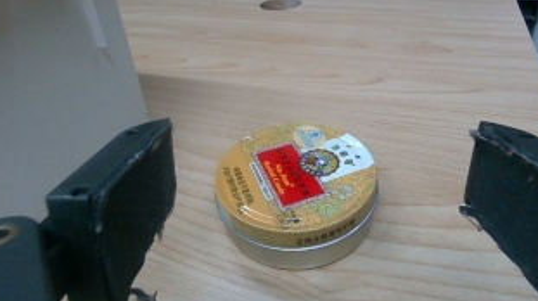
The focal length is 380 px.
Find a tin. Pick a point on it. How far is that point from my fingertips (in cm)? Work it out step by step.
Where the fingertips would meet: at (312, 146), depth ≈ 11.2 cm
Tin: at (294, 192), depth ≈ 15.4 cm
Forward = object depth - fingertip depth = 15.4 - 11.2 = 4.2 cm
Right of the fingertips ≈ -0.4 cm
Down from the fingertips ≈ 2.2 cm
Straight-line distance = sqrt(forward^2 + right^2 + down^2) = sqrt(4.2^2 + (-0.4)^2 + 2.2^2) = 4.8 cm
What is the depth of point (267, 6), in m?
0.445
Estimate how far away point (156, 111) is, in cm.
26.2
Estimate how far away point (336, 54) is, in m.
0.319
